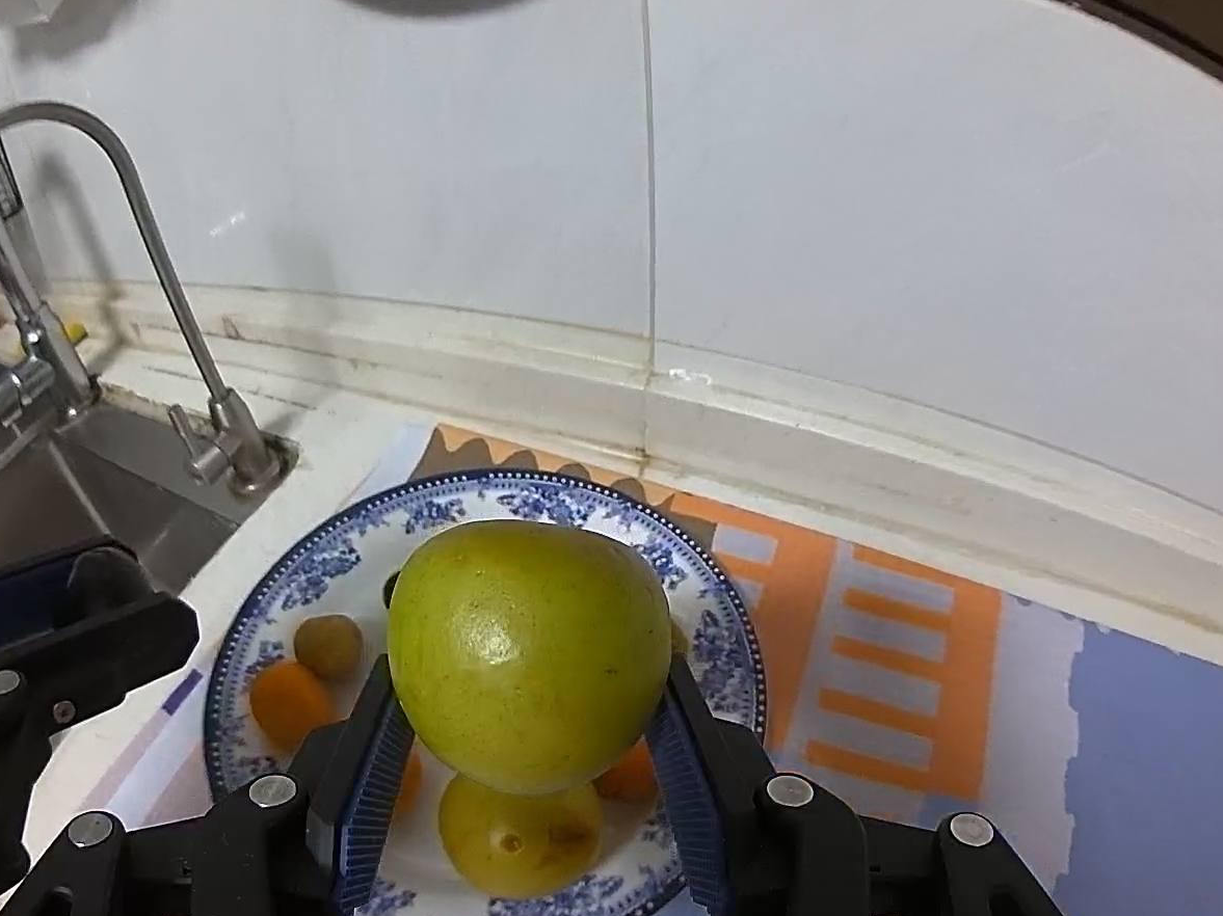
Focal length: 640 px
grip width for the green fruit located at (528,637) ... 4.5 centimeters
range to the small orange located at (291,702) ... 21.5 centimeters
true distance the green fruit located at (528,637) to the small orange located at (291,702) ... 16.2 centimeters
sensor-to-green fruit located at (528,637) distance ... 9.0 centimeters
